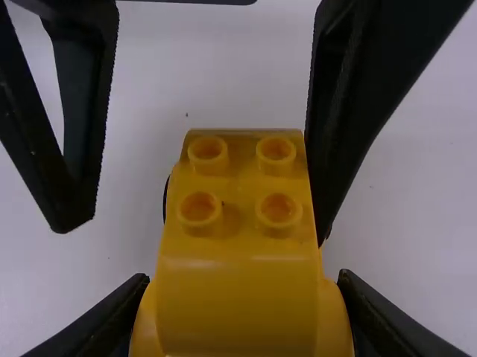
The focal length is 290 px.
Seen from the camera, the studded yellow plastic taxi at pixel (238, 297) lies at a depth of 59 mm.
